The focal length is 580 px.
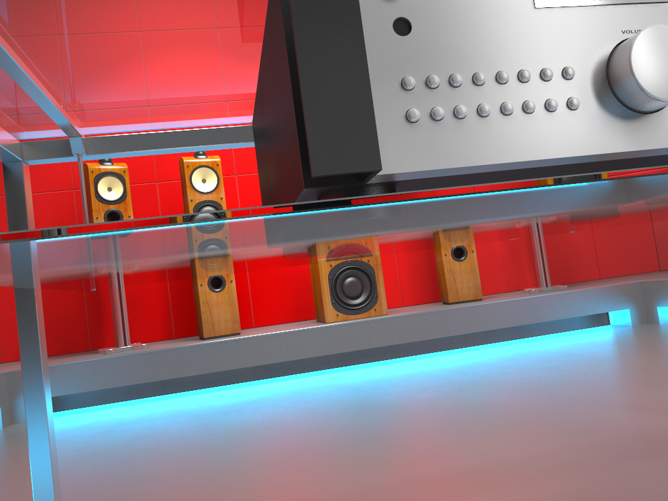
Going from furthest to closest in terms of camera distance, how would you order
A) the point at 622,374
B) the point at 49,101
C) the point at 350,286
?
the point at 350,286 → the point at 622,374 → the point at 49,101

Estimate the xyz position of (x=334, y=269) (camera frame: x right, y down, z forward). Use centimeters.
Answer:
(0, 11, 322)

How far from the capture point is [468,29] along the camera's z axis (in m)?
0.34

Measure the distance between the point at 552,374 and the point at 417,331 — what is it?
94cm

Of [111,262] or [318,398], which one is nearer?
[111,262]

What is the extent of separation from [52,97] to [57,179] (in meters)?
3.29

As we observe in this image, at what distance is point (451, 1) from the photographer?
34 centimetres

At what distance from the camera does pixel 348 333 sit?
119 inches

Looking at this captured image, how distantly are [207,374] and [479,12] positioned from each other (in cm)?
294

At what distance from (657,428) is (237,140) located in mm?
1241

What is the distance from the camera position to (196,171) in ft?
10.5

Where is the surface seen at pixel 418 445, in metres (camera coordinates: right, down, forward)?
(0.22, 0.51, 1.52)

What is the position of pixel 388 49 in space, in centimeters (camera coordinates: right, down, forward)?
(3, -11, 33)

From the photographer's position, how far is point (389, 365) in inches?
119

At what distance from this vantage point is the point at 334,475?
1367mm

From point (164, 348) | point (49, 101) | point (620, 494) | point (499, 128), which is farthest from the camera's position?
point (164, 348)

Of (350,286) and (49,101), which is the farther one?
(350,286)

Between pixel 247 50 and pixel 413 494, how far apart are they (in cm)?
95

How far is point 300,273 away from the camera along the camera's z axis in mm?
3800

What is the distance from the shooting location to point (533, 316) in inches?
127

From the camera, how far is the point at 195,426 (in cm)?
212

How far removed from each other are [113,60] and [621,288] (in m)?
3.36

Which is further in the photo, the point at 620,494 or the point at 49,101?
the point at 620,494
